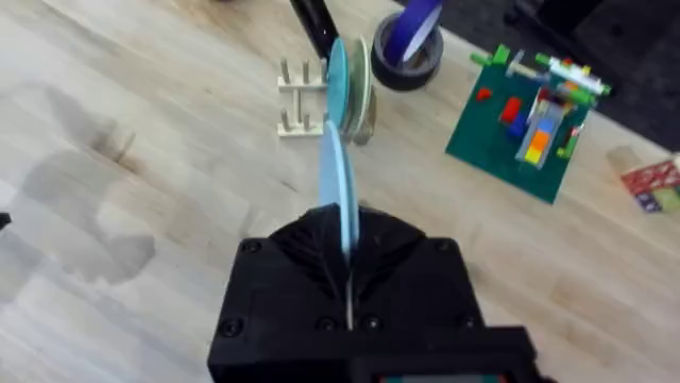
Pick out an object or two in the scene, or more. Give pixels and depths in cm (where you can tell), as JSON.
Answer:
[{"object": "pale blue plate", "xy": [339, 192]}, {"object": "bench", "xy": [159, 117], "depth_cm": 52.4}, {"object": "dish rack", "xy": [301, 101], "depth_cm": 53.6}]

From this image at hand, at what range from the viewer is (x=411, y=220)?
0.51 metres

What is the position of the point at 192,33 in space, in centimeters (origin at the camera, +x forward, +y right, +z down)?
(55.2, -21.6, -21.7)

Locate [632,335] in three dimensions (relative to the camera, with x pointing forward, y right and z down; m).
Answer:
(0.492, 0.365, 0.190)

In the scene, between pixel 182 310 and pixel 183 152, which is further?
pixel 183 152

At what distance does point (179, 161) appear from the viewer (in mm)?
513

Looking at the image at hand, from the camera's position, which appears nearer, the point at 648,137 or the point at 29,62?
the point at 29,62

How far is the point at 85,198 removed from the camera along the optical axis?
496 millimetres

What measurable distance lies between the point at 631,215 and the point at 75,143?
0.75 meters

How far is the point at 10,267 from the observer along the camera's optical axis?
47.4 cm

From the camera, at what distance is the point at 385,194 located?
516 mm

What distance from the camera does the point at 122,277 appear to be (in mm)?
478

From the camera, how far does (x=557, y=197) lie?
0.53 meters

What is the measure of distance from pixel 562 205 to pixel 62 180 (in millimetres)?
659

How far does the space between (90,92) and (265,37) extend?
24.8cm

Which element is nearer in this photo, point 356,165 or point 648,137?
point 356,165

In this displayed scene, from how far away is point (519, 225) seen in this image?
51.6 cm

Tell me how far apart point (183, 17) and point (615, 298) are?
70.1 centimetres
